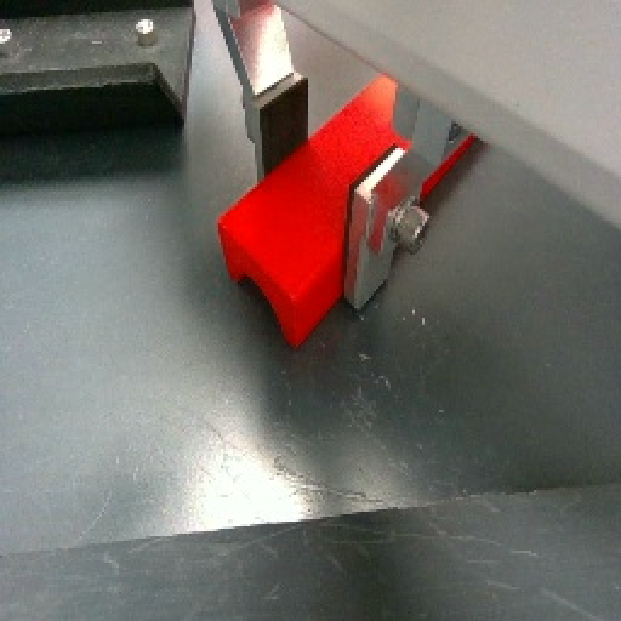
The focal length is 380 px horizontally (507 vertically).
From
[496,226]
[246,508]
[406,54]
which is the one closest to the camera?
[406,54]

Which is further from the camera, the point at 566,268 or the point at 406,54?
the point at 566,268

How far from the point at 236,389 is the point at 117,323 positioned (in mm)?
50

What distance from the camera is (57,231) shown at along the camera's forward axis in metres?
0.16

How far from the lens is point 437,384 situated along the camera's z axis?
12.9cm

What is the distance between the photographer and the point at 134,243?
15.5 cm

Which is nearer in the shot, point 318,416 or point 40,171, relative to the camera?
point 318,416

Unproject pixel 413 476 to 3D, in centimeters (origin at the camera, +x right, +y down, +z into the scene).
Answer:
(3.4, 3.8, 11.6)

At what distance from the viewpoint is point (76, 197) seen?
0.17 meters

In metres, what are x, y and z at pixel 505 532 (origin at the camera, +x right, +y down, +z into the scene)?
(0.051, 0.042, 0.094)

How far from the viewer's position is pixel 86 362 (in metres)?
0.13

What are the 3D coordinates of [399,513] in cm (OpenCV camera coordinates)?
(2.5, 4.0, 10.0)

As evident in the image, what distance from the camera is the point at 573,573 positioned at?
83 mm

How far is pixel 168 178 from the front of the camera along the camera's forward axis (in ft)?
0.56

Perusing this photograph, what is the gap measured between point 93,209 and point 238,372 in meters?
0.09

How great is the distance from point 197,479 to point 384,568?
59 mm

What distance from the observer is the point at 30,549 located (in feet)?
0.35

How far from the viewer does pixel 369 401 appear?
12.6 centimetres

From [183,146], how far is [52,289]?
0.07 meters

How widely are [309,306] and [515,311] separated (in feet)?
0.25

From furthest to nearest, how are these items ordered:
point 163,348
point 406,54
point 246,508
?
1. point 163,348
2. point 246,508
3. point 406,54

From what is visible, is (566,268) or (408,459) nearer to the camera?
(408,459)

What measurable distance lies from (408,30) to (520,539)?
9.1 centimetres
